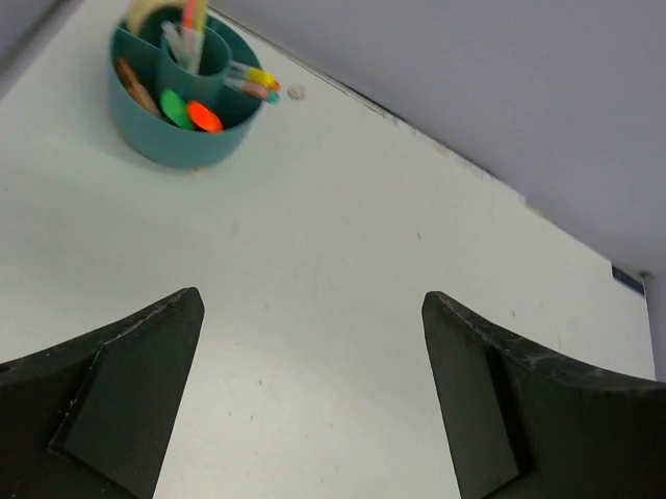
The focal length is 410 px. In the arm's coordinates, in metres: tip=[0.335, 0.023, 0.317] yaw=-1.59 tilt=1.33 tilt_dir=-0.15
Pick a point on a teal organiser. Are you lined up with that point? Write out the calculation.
Teal organiser: at (172, 146)
Spot straight below the gripper: (168, 378)
Offset right in the picture: about -0.042 m
Offset up in the picture: about 0.212 m
Picture right, in the arm's axes = (cos(yaw), sin(yaw)) = (cos(-1.59), sin(-1.59)) = (-0.019, -1.000)
Picture up, in the arm's axes = (-sin(yaw), cos(yaw)) = (1.000, -0.019)
Move = offset right * picture right + offset up * picture up = -0.042 * (-0.019, -1.000) + 0.212 * (1.000, -0.019) = (0.213, 0.038) m
Target = tip + move = (0.335, 0.023) + (0.213, 0.038) = (0.548, 0.061) m
Length of the move = sqrt(0.213^2 + 0.038^2) = 0.216 m
Lined up (within 0.02 m)? 0.216 >= 0.02, so no
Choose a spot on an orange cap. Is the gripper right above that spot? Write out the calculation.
Orange cap: at (204, 119)
Spot straight below the gripper: (168, 378)
Offset right in the picture: about -0.022 m, after correcting for the viewing angle (in raw pixels, the point is right of the landing spot)
Offset up in the picture: about 0.218 m
Picture right, in the arm's axes = (cos(yaw), sin(yaw)) = (cos(-1.59), sin(-1.59)) = (-0.019, -1.000)
Picture up, in the arm's axes = (-sin(yaw), cos(yaw)) = (1.000, -0.019)
Move = offset right * picture right + offset up * picture up = -0.022 * (-0.019, -1.000) + 0.218 * (1.000, -0.019) = (0.218, 0.018) m
Target = tip + move = (0.335, 0.023) + (0.218, 0.018) = (0.553, 0.041) m
Length of the move = sqrt(0.218^2 + 0.018^2) = 0.219 m
Lined up (within 0.02 m)? 0.219 >= 0.02, so no
